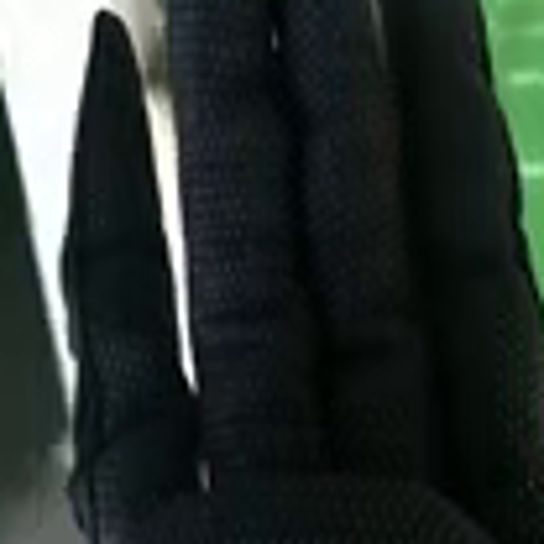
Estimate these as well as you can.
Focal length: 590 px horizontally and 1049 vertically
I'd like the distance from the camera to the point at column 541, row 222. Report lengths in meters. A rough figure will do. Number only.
1.14

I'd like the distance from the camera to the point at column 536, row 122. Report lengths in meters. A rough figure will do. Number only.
1.10

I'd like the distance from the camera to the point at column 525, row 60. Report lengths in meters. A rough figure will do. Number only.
1.09

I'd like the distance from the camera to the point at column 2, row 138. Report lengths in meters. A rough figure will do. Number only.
0.77

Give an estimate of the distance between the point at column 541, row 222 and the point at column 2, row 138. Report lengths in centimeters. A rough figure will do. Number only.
95

